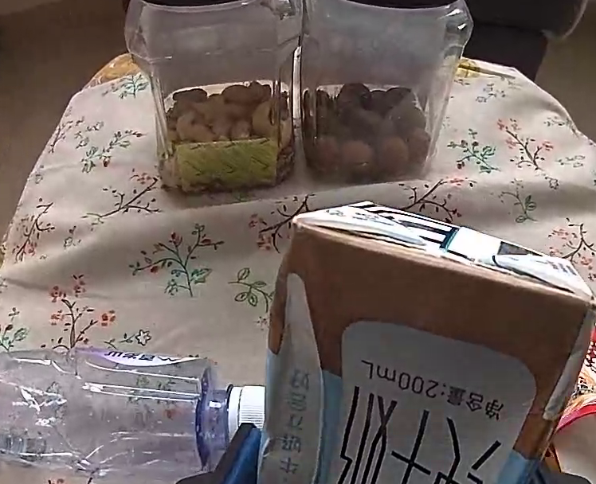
- Could you figure out which of point column 369, row 287 and point column 189, row 282 is farther away?
- I think point column 189, row 282.
- Please verify whether the lens is less than 0.45 m from point column 182, row 261. True or false?
- True.
- At what distance from the camera does point column 7, row 204 appear?
- Its depth is about 0.712 m.
- For this image, determine the depth of point column 448, row 172.
- 0.348 m from the camera.
- Judging from the image, how far is point column 182, row 261 from point column 369, row 287?
- Looks like 0.237 m.
